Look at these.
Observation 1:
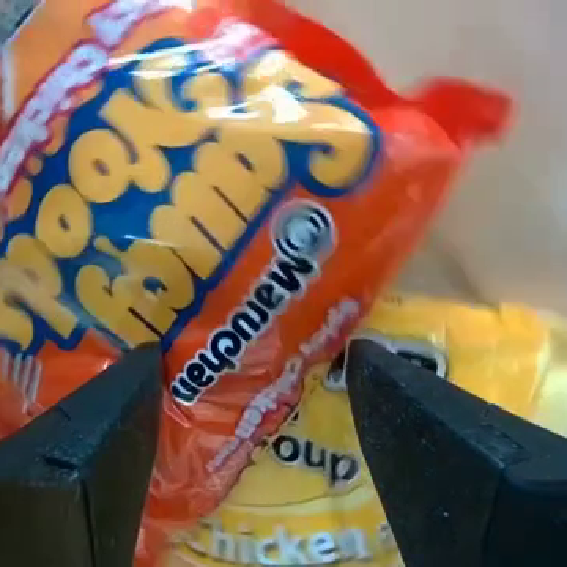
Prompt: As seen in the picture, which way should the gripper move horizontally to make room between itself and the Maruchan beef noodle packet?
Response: right

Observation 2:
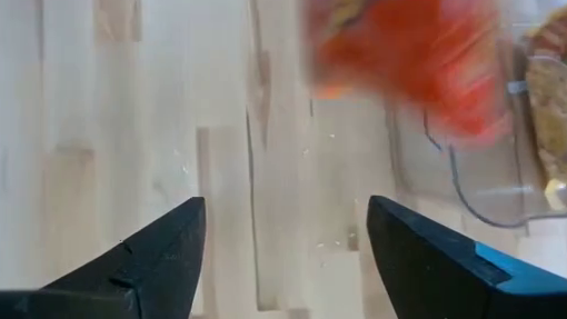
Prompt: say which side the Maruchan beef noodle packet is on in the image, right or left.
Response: right

